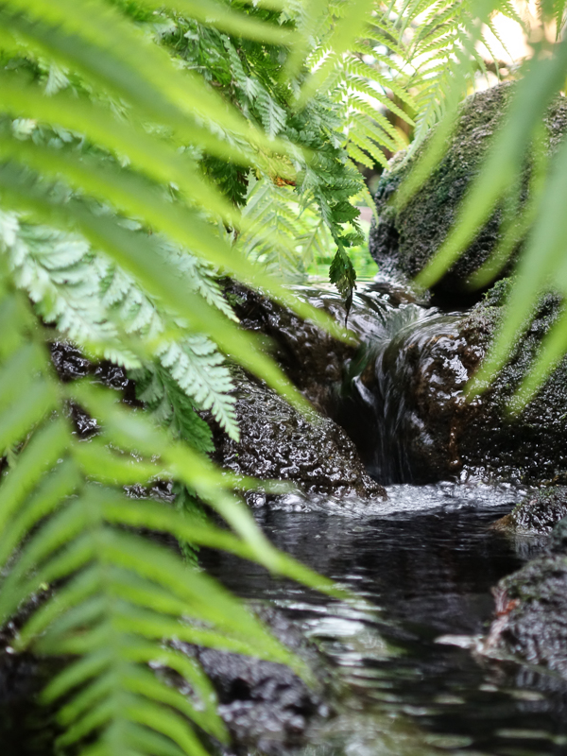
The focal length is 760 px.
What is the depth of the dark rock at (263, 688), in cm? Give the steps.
Edge pixels: (246, 602), (303, 734)
True size ≈ 21.8 cm
Apparent size = √((303 - 246)² + (734 - 602)²) = 144 px
Distance = focal length × true size / apparent size = 760 × 21.8 / 144 = 115.1 cm
